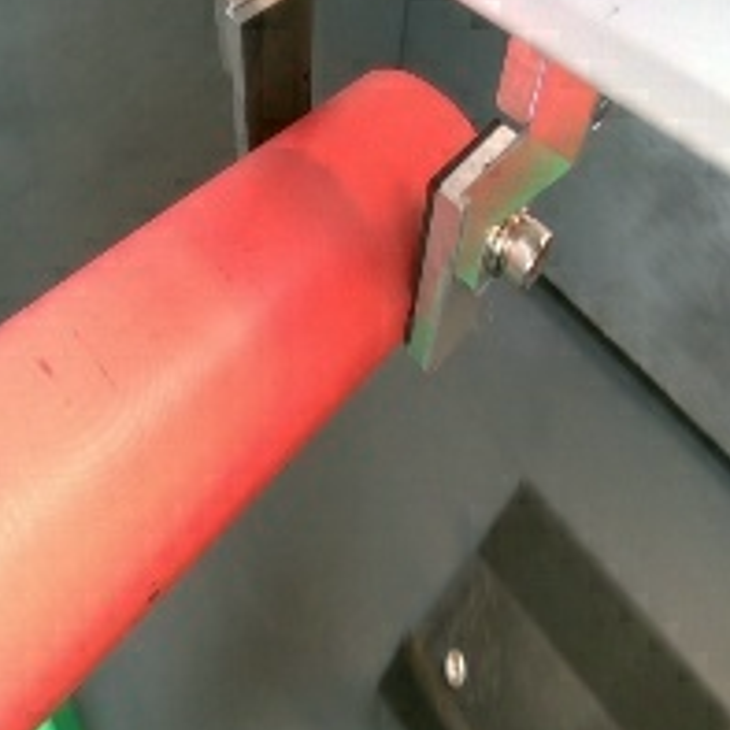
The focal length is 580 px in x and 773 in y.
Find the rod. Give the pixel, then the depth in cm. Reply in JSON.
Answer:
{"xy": [146, 442], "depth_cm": 10.1}

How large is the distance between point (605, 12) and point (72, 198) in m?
0.323

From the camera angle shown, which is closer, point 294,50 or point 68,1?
point 294,50

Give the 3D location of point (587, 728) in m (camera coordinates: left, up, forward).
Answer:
(-0.107, -0.132, 0.292)

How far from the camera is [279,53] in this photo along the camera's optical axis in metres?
0.149

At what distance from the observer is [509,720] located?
28.8cm

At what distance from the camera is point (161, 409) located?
4.06 inches

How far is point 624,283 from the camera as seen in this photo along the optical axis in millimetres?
386

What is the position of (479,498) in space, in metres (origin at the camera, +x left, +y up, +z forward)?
(-0.066, -0.058, 0.343)

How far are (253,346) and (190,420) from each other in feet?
0.056

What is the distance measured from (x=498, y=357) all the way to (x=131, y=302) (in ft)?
1.007

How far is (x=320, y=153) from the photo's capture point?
140 millimetres

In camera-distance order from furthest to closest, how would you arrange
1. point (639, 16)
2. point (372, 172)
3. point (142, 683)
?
1. point (142, 683)
2. point (372, 172)
3. point (639, 16)

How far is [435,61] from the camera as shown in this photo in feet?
1.434

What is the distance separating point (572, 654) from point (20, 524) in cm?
28.0

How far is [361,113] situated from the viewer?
15.1 cm

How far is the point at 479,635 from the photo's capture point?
0.994 ft

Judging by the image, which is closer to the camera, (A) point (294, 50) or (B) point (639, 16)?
(B) point (639, 16)
